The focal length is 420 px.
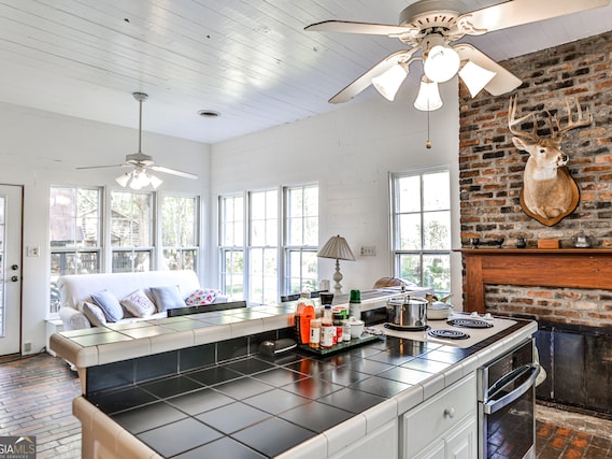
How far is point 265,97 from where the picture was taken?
14.6ft

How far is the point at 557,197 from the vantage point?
3140 millimetres

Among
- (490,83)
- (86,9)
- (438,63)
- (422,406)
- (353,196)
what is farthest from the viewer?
(353,196)

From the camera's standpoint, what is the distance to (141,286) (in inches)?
204

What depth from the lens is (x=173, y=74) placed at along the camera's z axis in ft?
12.6

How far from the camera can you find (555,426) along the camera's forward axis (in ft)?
9.53

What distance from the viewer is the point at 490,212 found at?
11.7 ft

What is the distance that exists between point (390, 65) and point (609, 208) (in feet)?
6.96

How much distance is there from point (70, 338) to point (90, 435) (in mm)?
350

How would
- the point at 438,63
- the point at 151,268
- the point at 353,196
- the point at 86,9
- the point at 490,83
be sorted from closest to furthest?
the point at 438,63
the point at 490,83
the point at 86,9
the point at 353,196
the point at 151,268

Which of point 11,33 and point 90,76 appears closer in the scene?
point 11,33

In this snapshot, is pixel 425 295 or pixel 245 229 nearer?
pixel 425 295

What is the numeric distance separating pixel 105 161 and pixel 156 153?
73 centimetres

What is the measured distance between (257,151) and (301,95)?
164cm

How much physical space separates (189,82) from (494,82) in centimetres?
286

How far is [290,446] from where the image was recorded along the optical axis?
3.10 feet

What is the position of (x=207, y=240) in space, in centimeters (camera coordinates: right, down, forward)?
(-155, 17, 661)

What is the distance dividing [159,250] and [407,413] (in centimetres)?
532

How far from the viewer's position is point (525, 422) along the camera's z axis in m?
2.02

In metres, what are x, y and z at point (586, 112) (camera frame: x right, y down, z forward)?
(2.07, -0.86, 3.07)

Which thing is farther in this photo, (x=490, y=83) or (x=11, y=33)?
(x=11, y=33)

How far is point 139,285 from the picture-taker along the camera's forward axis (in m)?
5.16

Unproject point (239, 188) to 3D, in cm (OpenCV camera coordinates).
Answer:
(-97, -59, 612)
